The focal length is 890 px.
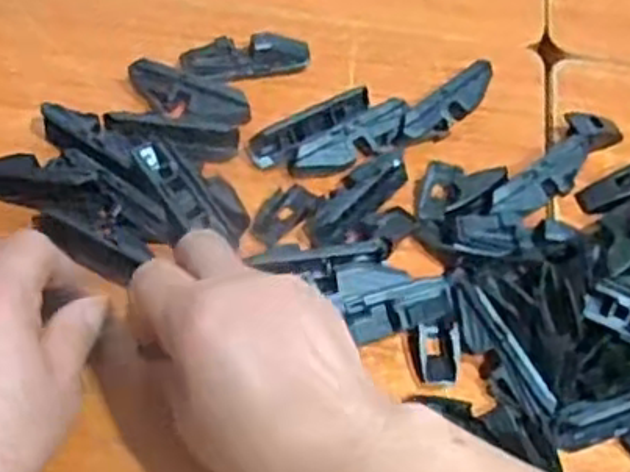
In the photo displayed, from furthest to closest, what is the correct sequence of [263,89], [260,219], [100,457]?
[263,89], [260,219], [100,457]

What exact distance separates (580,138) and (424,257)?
0.11 meters

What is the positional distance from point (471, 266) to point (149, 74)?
0.690 feet

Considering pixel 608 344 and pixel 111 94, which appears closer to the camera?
pixel 608 344

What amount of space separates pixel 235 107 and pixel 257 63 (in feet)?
0.14

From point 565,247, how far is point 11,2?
0.37 metres

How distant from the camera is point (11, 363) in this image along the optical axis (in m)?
0.33

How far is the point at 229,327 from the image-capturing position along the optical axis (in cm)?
33.0

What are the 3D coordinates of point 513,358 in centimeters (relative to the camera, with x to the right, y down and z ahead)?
(8.9, 5.6, 41.2)

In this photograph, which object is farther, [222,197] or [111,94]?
[111,94]

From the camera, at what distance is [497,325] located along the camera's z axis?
0.42 meters

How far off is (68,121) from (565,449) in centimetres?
30.0

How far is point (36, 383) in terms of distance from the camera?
1.091 ft

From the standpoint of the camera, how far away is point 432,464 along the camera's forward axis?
304 mm

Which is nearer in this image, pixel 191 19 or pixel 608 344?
pixel 608 344

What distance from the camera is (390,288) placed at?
0.43 metres

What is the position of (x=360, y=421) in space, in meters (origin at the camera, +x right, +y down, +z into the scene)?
(0.016, 0.066, 0.317)

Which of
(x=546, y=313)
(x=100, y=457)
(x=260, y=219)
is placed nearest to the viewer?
(x=100, y=457)

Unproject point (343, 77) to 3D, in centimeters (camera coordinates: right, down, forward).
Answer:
(1.6, -9.3, 54.0)

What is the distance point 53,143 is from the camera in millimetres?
497

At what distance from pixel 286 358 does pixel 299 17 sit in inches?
11.63

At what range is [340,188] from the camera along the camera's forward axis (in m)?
0.49

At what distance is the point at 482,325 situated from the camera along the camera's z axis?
419mm
